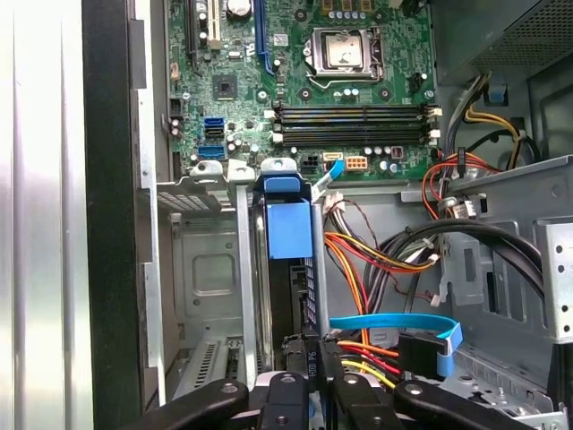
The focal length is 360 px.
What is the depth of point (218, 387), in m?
0.10
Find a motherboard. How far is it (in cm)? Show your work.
Location: (317, 82)
Opposite edges: (169, 90), (433, 90)
Apparent span = 433 − 169 = 264 px
Actual span ≈ 24.8 cm
Depth = focal length × actual span / apparent span = 360 × 24.8 / 264 = 33.8 cm
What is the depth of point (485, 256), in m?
0.29
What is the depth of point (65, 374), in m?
0.31
